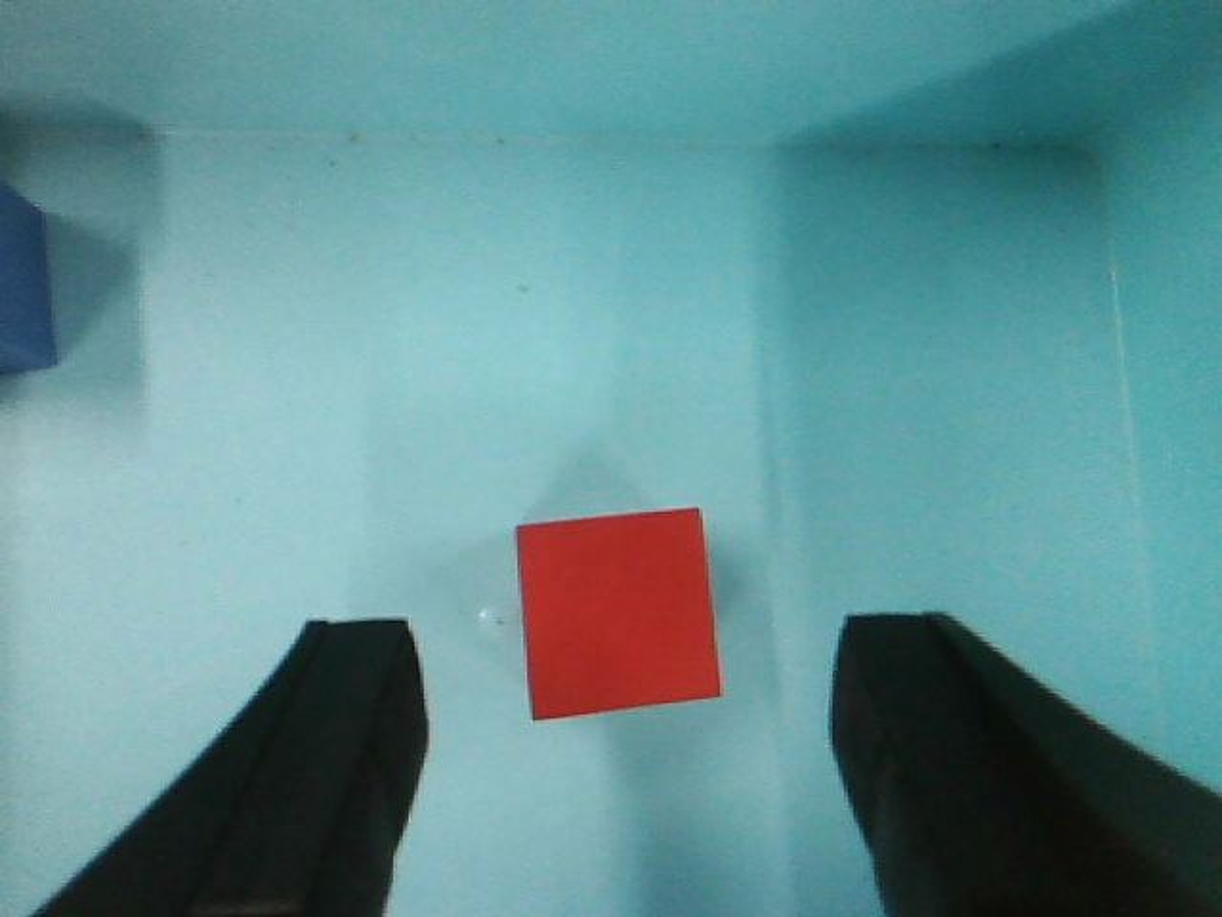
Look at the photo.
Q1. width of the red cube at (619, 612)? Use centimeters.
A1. 3.5 cm

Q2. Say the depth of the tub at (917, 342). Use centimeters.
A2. Approximately 23.4 cm.

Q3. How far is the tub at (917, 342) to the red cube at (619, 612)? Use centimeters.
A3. Close to 11.1 cm.

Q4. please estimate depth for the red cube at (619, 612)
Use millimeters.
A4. The red cube at (619, 612) sits about 172 mm away.

